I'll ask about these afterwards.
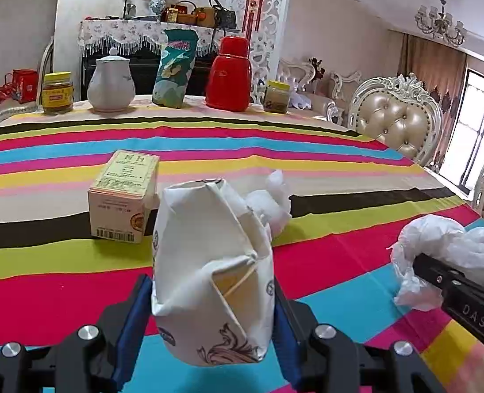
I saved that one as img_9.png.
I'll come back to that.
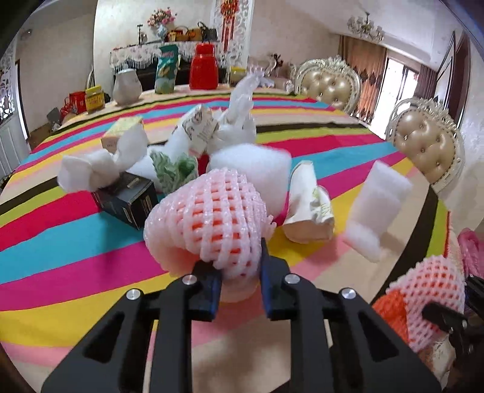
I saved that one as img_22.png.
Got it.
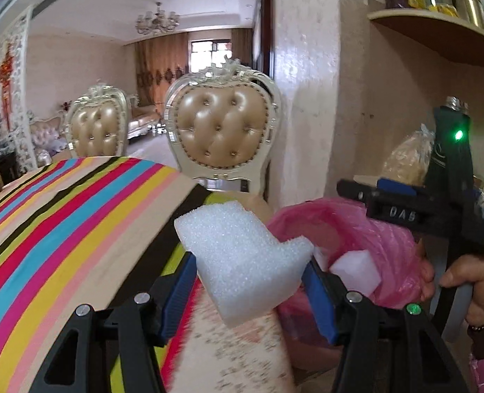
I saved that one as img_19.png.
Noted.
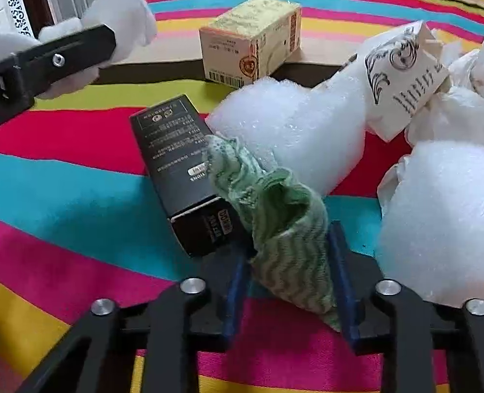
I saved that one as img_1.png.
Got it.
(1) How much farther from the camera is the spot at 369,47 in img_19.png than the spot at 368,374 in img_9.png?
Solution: 23.1 cm
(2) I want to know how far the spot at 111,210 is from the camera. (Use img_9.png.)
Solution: 21.5 cm
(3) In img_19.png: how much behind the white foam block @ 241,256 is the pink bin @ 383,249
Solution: 16.3 cm
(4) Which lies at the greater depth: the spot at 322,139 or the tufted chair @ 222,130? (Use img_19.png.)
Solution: The tufted chair @ 222,130
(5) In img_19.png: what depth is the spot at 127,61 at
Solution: 406.7 cm
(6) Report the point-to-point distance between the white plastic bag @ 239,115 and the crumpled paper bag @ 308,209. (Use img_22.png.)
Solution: 15.3 cm
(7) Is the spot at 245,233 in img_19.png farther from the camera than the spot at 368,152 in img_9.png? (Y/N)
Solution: N
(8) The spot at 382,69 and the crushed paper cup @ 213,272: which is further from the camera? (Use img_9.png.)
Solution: The spot at 382,69
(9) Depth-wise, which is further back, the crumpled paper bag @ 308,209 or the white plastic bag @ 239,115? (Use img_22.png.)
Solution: The white plastic bag
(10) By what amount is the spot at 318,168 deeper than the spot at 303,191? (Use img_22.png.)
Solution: 12.4 cm
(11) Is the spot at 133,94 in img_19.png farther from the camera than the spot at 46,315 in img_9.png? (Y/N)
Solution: Y
